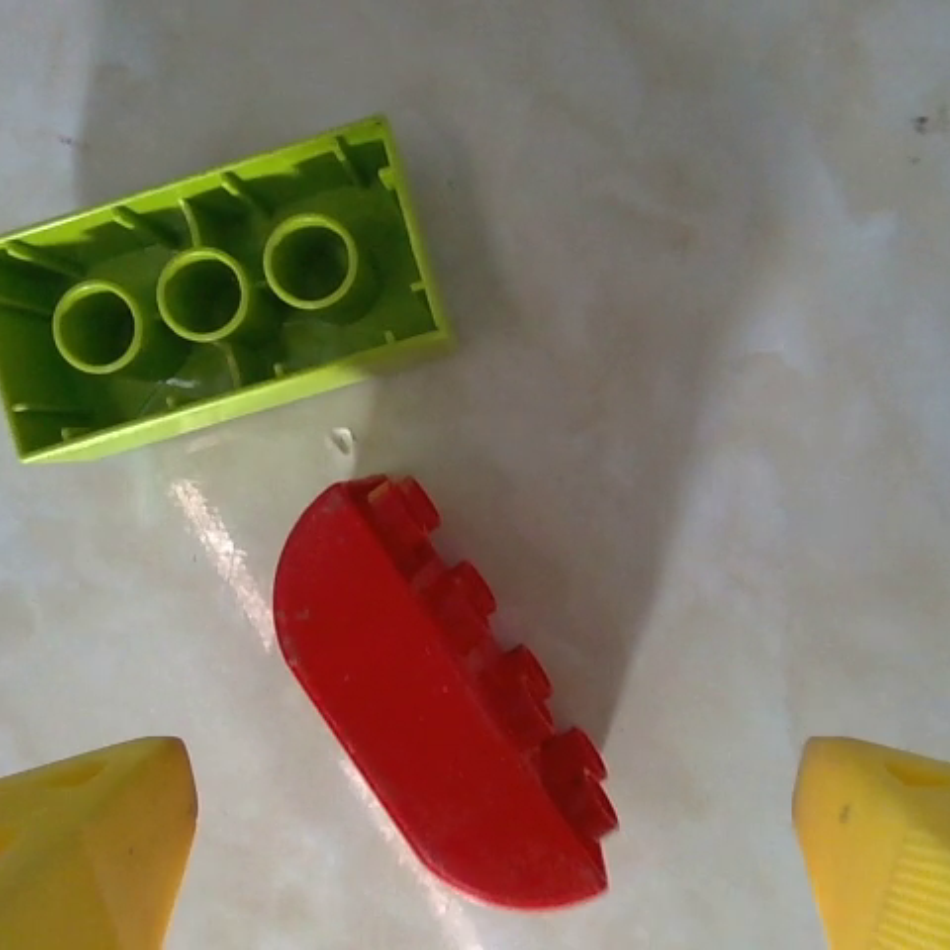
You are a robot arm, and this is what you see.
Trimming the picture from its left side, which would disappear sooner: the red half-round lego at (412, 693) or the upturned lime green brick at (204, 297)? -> The upturned lime green brick
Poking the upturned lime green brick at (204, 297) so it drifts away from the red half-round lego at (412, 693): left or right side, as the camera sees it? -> Right
